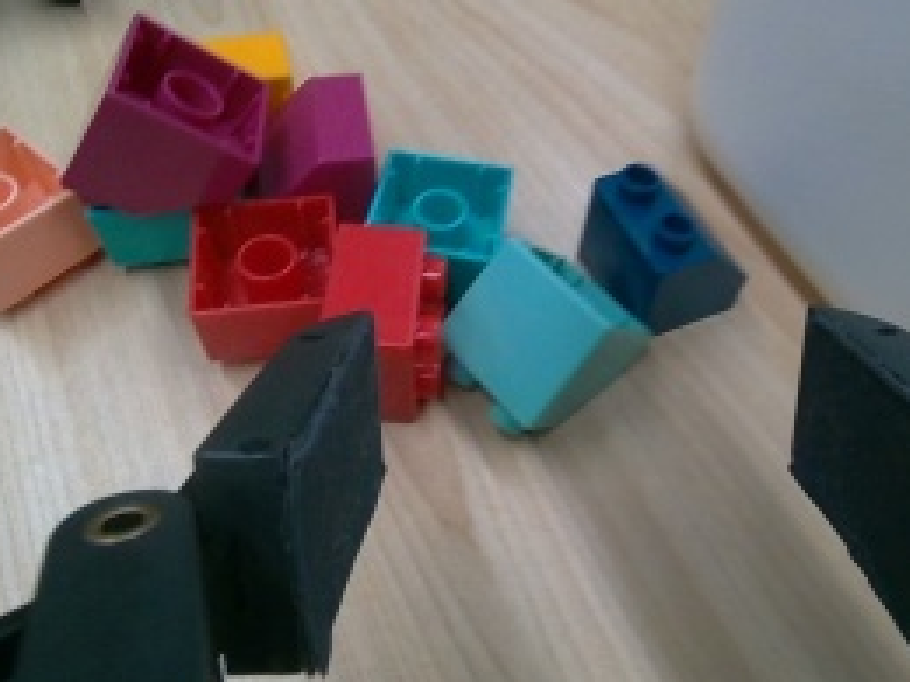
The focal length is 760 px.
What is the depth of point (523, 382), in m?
0.162
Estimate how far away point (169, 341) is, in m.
0.179
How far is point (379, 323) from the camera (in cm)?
15.1
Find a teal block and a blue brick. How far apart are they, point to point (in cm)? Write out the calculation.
Teal block: pixel (547, 337), depth ≈ 16.0 cm
Blue brick: pixel (656, 260), depth ≈ 17.1 cm
Offset in the image plane ≈ 3.0 cm
Depth offset = 17.1 − 16.0 = 1.1 cm
Distance = √(offset in the image plane² + depth offset²) = √(3.0² + 1.1²) = 3.2 cm
